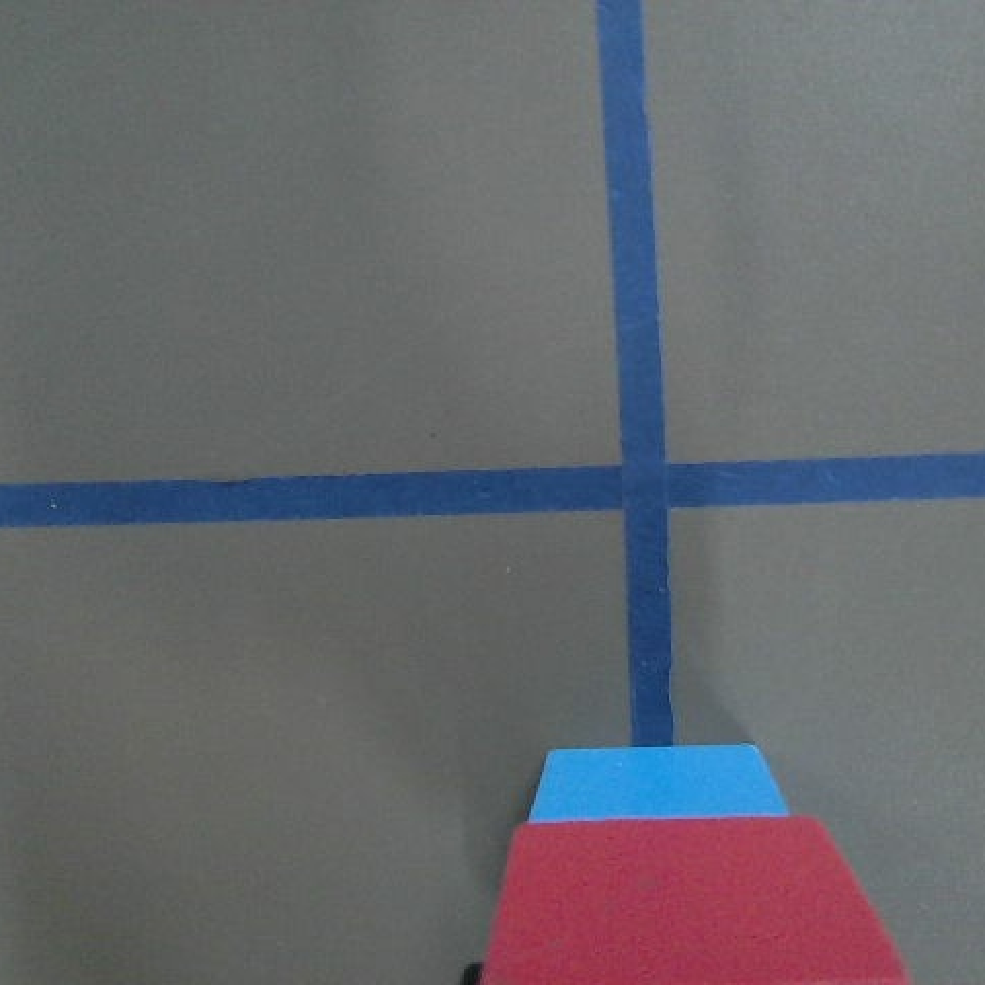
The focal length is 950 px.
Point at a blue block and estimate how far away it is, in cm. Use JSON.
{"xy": [639, 780], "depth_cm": 19.9}
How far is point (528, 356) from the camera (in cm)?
21.6
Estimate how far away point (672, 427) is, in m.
0.216
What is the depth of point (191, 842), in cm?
22.5
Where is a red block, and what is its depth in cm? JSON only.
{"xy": [713, 901], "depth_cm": 13.4}
